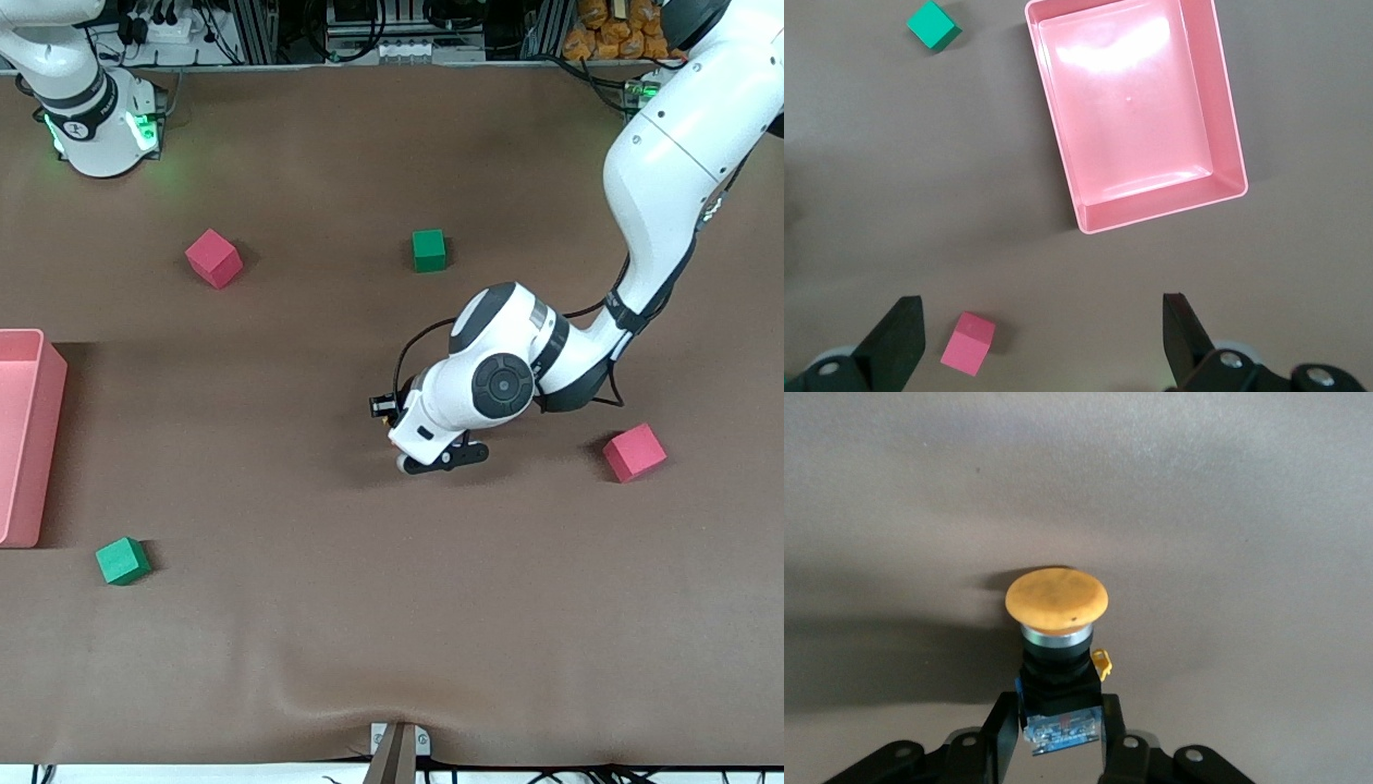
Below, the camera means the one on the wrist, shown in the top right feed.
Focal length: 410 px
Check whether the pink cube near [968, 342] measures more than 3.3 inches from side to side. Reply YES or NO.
NO
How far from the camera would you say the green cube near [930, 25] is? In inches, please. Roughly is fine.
22
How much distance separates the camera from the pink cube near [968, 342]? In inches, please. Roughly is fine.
25
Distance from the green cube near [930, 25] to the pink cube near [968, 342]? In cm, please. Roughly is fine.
48
